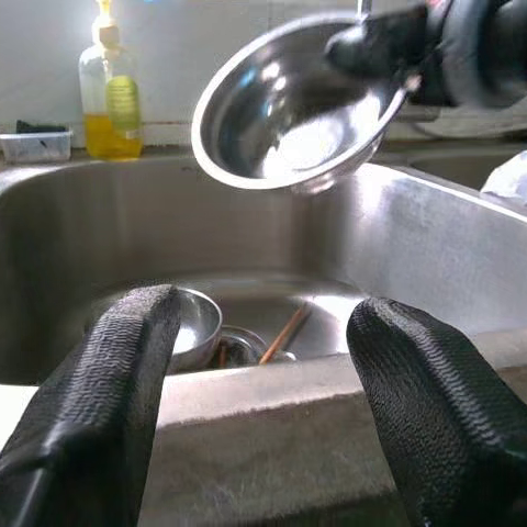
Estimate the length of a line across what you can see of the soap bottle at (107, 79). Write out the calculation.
Physical size ≈ 6.4 cm
Edge pixels: (81, 82), (134, 77)
Size in pixels = √((134 - 81)² + (82 - 77)²) = 53 px
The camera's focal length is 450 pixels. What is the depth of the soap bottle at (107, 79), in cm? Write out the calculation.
Distance = focal length · physical size / size in pixels = 450 · 6.4 / 53 = 54.3 cm
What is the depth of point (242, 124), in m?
0.305
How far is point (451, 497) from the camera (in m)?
0.062
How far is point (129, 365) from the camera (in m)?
0.067
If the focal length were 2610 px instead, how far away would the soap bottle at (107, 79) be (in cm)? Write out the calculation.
Distance = focal length · physical size / size in pixels = 2610 · 6.4 / 53 = 315.2 cm
